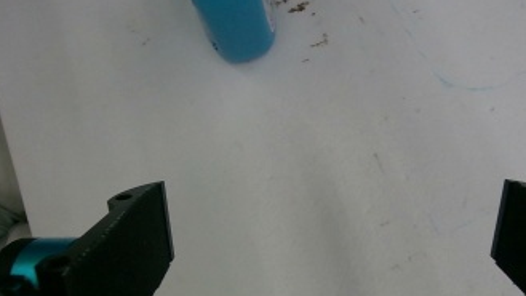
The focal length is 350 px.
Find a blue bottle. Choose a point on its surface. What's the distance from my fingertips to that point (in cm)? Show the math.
Where the fingertips would meet: pixel (321, 192), depth ~ 11.2 cm
Blue bottle: pixel (231, 2), depth ~ 19.1 cm
Forward = object depth - fingertip depth = 19.1 - 11.2 = 7.9 cm
Right of the fingertips ~ -4.3 cm
Down from the fingertips ~ -10.0 cm
Straight-line distance = sqrt(forward**2 + right**2 + down**2) = sqrt(7.9**2 + (-4.3)**2 + (-10.0)**2) = 13.4 cm
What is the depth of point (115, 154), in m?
0.247
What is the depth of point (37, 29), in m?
0.273
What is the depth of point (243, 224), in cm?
23.0
